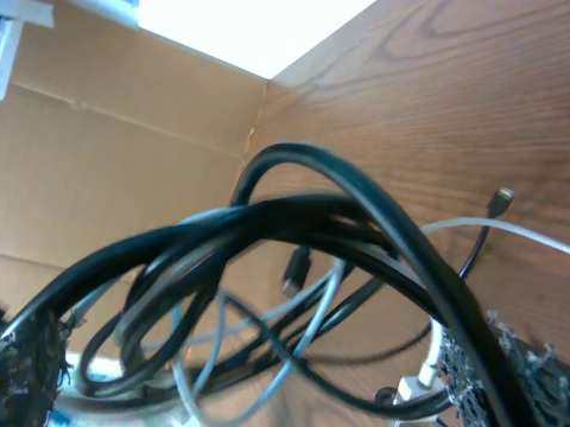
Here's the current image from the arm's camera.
The separation between the fingertips and the small plug located at (x=502, y=197) measures 0.281 metres.
